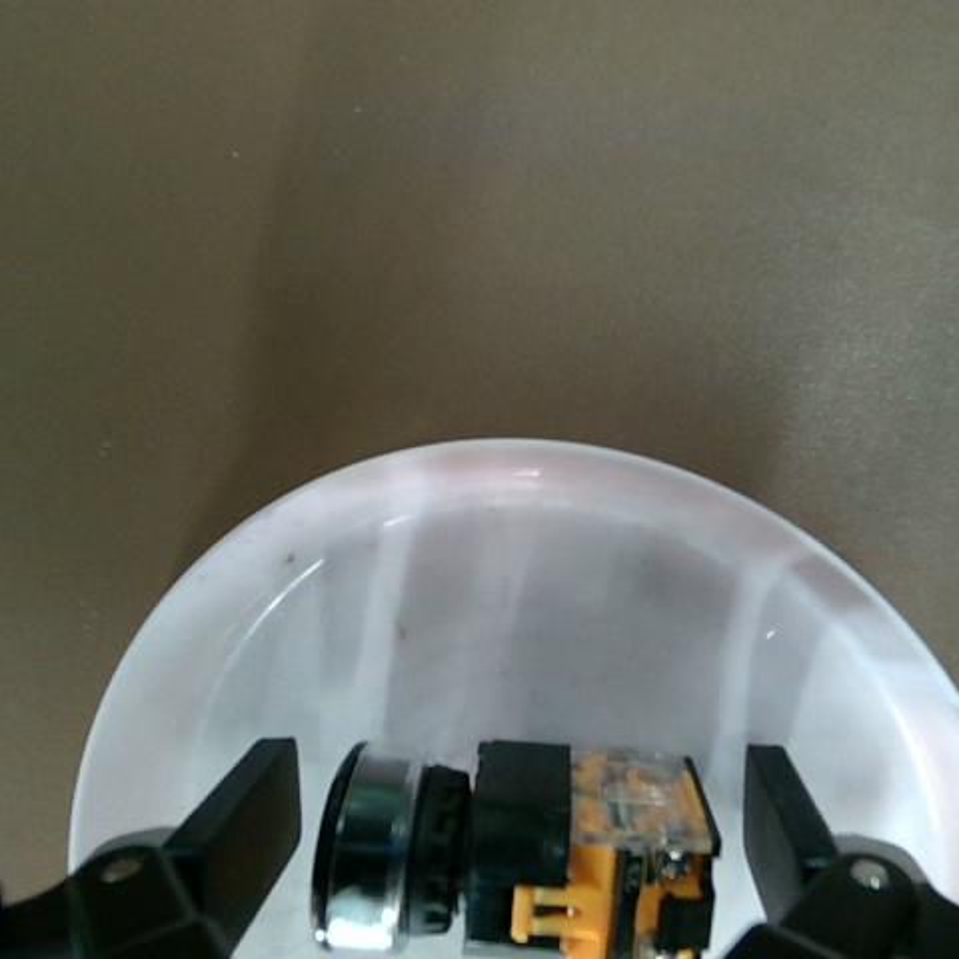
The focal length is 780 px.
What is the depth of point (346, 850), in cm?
12.9
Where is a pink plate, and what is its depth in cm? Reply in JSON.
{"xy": [536, 470], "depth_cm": 15.0}
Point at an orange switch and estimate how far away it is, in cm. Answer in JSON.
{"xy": [536, 850], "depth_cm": 12.9}
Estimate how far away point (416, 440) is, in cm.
16.3
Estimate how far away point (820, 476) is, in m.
0.152
